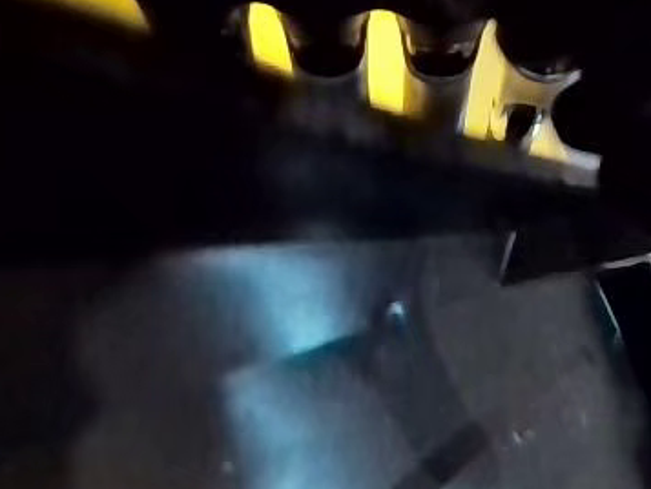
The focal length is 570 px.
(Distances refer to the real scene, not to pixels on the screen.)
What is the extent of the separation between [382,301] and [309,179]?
0.042 m

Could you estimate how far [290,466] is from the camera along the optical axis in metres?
0.106

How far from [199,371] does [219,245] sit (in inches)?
0.97

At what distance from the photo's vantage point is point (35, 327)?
9.2 cm

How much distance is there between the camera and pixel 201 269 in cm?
11.2

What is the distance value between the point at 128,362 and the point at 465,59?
0.081 meters

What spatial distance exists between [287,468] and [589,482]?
10.2cm

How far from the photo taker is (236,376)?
4.29 inches

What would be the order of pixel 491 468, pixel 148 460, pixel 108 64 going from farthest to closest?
pixel 491 468 > pixel 148 460 > pixel 108 64

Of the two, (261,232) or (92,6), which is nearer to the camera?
(92,6)

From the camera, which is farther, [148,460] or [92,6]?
[148,460]

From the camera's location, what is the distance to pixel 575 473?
0.153 m

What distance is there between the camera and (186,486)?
0.094 m

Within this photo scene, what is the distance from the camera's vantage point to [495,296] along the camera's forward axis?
15.0 centimetres

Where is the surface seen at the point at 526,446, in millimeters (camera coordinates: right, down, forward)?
(54, 55, 145)

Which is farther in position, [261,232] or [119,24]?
[261,232]

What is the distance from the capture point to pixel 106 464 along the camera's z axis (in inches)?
3.53

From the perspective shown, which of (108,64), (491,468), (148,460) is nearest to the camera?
(108,64)

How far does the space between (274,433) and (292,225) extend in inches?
1.64

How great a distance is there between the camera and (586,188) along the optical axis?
0.115 m

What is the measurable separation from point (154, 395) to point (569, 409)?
124 mm

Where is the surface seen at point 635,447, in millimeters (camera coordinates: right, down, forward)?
(105, 69, 178)

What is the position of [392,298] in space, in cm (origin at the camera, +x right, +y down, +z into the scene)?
(1.7, 1.3, 13.7)
